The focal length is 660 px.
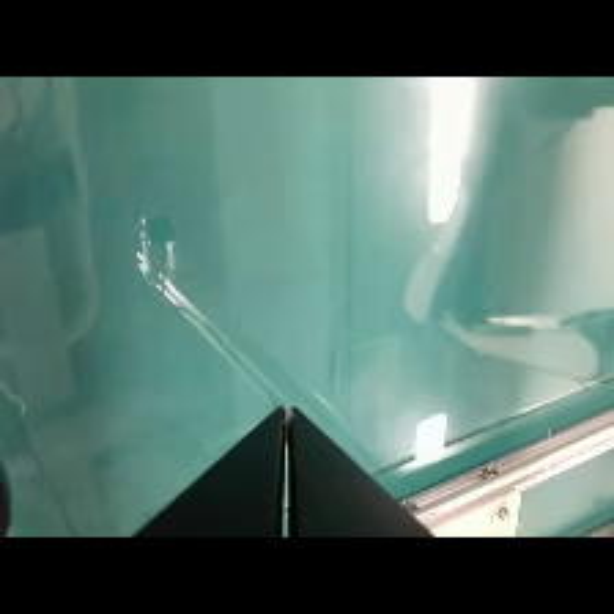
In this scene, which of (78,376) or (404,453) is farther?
(404,453)

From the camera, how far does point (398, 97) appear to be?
0.328m

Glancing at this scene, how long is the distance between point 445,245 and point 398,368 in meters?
0.078

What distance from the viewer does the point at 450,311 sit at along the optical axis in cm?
39.8

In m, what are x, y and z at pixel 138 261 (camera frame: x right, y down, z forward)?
(-0.066, -0.025, 0.296)

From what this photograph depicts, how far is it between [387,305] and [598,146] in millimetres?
170

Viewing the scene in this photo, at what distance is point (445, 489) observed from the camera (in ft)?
1.491

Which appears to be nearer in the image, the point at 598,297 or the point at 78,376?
the point at 78,376

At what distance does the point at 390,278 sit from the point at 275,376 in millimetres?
85

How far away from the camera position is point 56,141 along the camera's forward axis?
0.863 feet

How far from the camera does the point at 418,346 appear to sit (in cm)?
39.6

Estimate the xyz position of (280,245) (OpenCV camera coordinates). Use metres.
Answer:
(-0.003, -0.036, 0.327)

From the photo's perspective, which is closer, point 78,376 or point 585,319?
point 78,376

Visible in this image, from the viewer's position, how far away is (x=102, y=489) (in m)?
0.331

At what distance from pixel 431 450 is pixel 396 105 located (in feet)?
0.740

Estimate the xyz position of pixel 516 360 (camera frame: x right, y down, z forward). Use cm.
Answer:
(15.5, 2.9, 44.2)

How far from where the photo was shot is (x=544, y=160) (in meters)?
0.388

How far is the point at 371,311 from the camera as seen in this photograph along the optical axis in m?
0.369

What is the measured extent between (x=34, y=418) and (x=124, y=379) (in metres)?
0.044

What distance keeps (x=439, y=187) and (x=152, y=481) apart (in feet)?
0.722

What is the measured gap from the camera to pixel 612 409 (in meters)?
0.517
